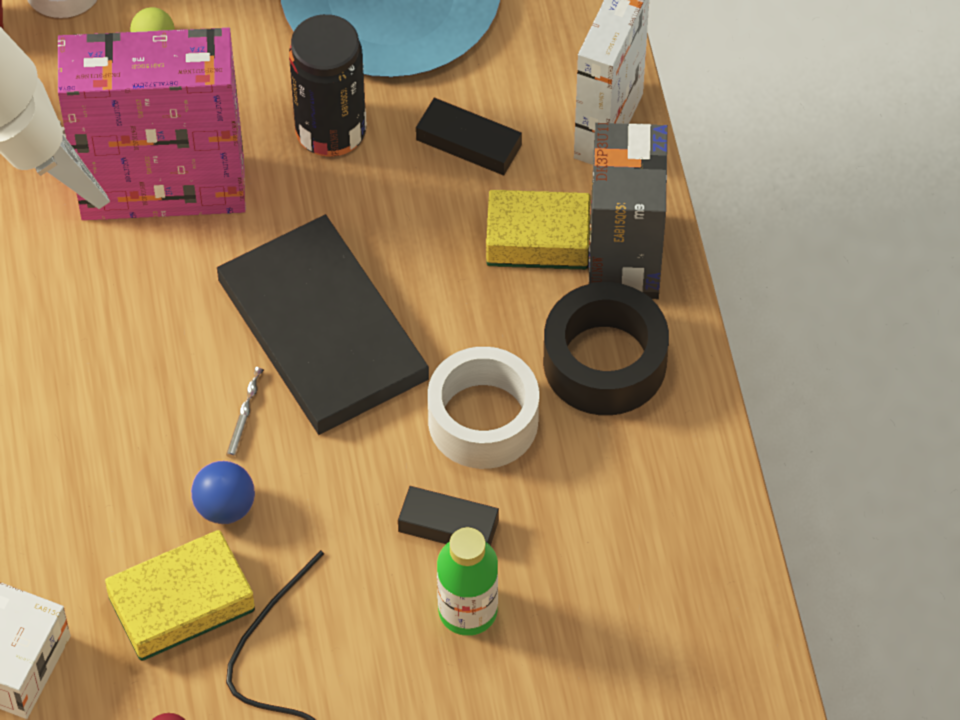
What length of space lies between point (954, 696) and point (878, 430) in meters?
0.348

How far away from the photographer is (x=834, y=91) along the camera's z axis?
13.802 ft

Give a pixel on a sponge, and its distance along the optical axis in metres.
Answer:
[180,595], 2.964 metres

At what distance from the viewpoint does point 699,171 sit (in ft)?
13.601

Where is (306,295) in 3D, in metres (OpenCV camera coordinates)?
(-0.160, -0.060, 3.133)

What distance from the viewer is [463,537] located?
2891 mm

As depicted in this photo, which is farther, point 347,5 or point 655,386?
point 347,5

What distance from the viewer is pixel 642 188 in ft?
9.985

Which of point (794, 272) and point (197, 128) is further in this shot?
point (794, 272)

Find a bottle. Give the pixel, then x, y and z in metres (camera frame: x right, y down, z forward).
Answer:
(467,583), at (-0.011, 0.192, 2.904)

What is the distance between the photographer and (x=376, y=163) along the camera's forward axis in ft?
10.625

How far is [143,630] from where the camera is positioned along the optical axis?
2946 millimetres

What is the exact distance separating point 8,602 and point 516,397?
19.87 inches

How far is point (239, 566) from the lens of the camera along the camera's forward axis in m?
2.981

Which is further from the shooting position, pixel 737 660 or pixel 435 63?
pixel 435 63

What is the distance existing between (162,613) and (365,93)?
0.602m

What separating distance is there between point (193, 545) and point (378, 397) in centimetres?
22.9

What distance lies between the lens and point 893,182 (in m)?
4.137

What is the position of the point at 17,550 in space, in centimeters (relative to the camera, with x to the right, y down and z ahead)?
(-41.3, 17.0, 302.6)
